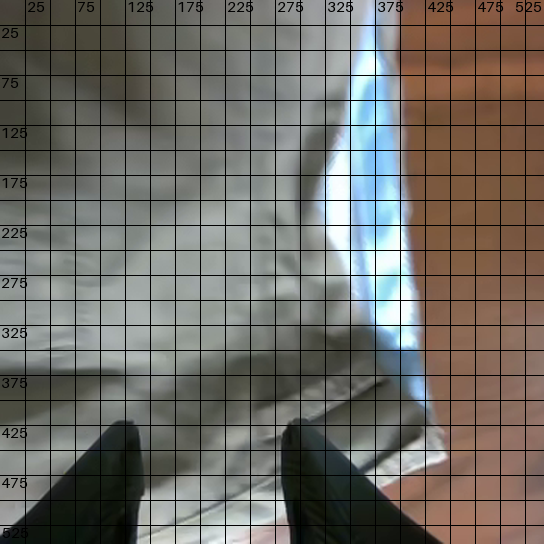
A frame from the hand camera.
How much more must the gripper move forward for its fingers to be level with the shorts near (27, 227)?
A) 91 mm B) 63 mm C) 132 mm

A

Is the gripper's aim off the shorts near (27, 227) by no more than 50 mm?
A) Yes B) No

B

